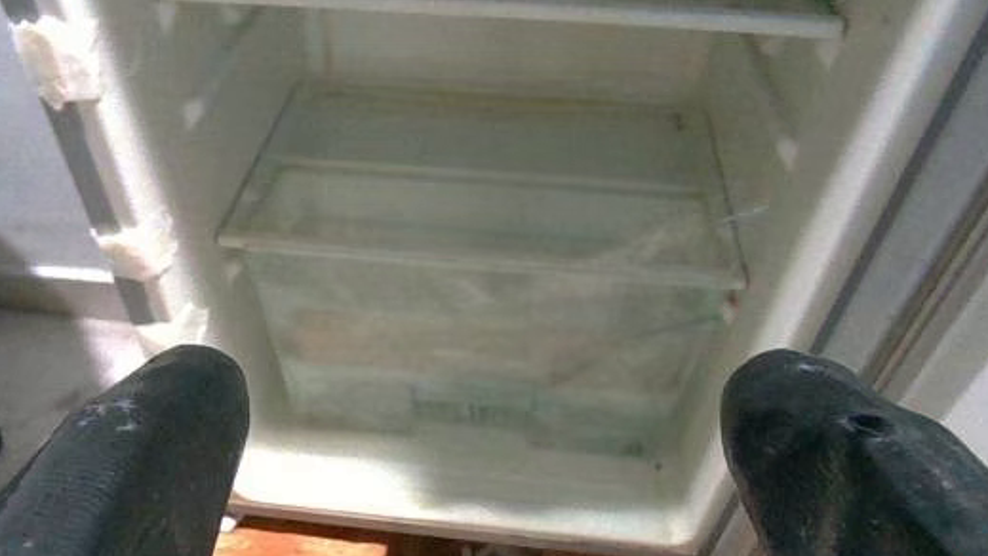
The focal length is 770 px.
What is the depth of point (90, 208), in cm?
43.8
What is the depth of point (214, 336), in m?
0.562
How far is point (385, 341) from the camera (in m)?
0.632
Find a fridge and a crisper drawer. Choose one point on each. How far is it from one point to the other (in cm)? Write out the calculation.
Fridge: at (402, 155), depth ≈ 66.3 cm
Crisper drawer: at (568, 360), depth ≈ 62.4 cm
Gap in the image plane ≈ 22.4 cm
Depth gap = 66.3 - 62.4 = 3.9 cm
Total distance = √(gap in the image plane² + depth gap²) = √(22.4² + 3.9²) = 22.7 cm
